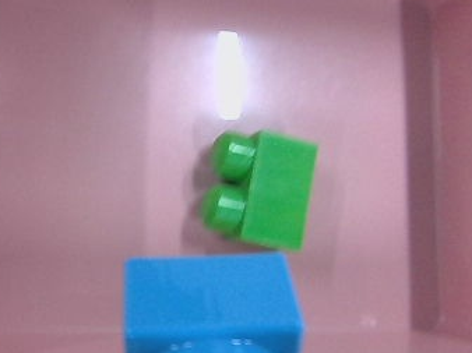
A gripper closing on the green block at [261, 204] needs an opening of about 0.05 meters.
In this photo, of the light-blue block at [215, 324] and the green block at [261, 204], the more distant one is the green block.
